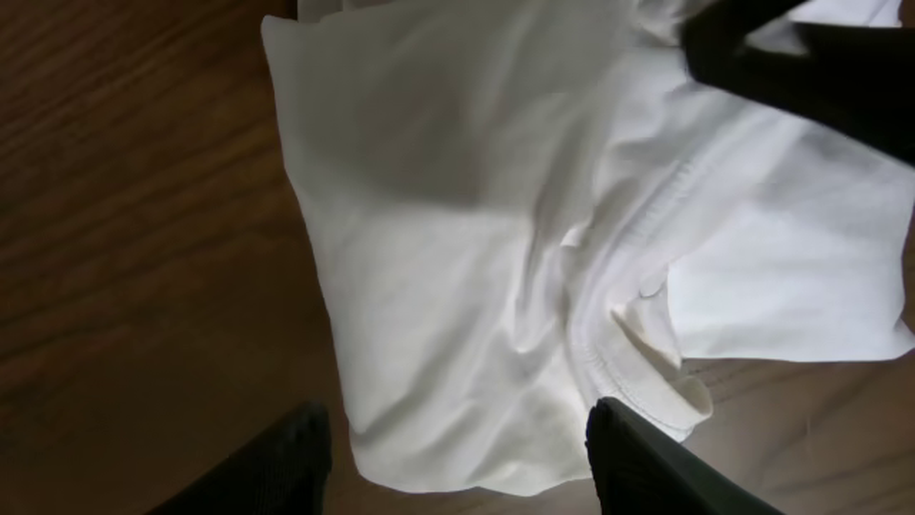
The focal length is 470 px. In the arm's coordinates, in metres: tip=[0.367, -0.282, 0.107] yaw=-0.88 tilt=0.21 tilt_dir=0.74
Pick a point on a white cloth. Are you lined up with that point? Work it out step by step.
White cloth: pixel (519, 163)
Spot straight below the gripper: (461, 289)
Gap right in the image ≈ 0.021 m
Gap up in the image ≈ 0.047 m
Image right, in the arm's axes = (cos(yaw), sin(yaw)) = (cos(-0.88), sin(-0.88)) = (0.637, -0.771)
Image up, in the arm's axes = (-sin(yaw), cos(yaw)) = (0.771, 0.637)
Move = gap right × image right + gap up × image up = 0.021 × (0.637, -0.771) + 0.047 × (0.771, 0.637) = (0.050, 0.014) m
Goal = tip + move = (0.367, -0.282) + (0.050, 0.014) = (0.417, -0.268) m
Length of the move = √(0.050² + 0.014²) = 0.052 m
Lined up (within 0.02 m)? 0.052 ≥ 0.02, so no
